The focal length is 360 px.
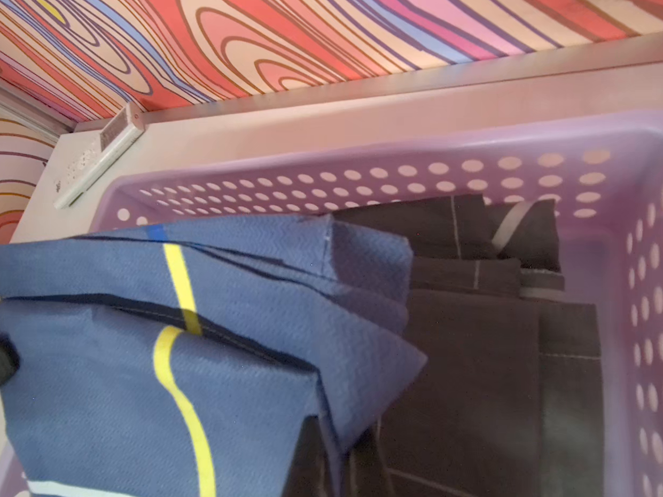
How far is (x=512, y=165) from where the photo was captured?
0.501 ft

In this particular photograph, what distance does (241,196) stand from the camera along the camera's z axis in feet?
0.80

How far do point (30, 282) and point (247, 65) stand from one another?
0.26 meters

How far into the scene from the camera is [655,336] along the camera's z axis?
12.3 centimetres

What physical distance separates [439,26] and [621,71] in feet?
0.39

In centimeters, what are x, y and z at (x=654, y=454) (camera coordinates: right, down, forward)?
(11.4, 6.8, 12.4)

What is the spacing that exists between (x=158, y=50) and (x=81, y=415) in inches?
13.17

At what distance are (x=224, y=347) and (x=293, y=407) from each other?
32 mm

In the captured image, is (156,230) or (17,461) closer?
(156,230)

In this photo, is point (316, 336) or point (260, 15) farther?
point (260, 15)

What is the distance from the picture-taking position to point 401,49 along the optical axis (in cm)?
28.0

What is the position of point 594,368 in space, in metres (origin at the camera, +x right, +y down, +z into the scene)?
(0.101, 0.043, 0.134)

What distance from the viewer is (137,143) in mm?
458

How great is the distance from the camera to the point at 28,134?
597 mm

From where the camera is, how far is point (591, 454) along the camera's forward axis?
0.426 feet

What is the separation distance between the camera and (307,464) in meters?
0.08

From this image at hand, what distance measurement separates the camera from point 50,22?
0.39 m

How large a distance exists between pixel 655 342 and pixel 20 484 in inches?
13.98

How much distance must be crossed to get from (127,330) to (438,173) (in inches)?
5.86

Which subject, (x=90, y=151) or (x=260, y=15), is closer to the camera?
(x=260, y=15)

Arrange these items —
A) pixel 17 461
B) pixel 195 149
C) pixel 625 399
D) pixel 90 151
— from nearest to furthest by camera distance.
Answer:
1. pixel 625 399
2. pixel 17 461
3. pixel 195 149
4. pixel 90 151

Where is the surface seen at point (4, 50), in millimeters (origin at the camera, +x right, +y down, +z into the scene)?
(-416, -236, 467)

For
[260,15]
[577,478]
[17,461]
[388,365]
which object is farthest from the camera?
[260,15]
